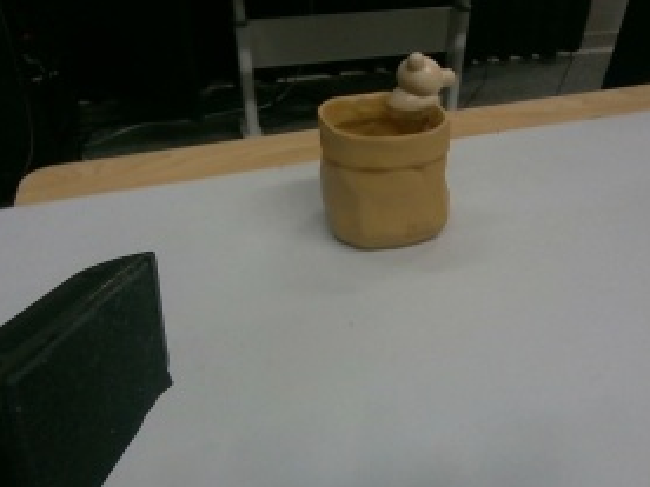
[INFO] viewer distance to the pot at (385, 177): 29.0 centimeters
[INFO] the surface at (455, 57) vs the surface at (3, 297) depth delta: 143.8 centimeters
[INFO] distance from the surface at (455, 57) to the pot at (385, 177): 162.9 centimeters
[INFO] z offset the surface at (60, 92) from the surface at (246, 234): 127.8 centimeters
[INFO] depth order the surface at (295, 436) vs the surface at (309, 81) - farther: the surface at (309, 81)
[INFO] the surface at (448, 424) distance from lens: 22.7 centimeters
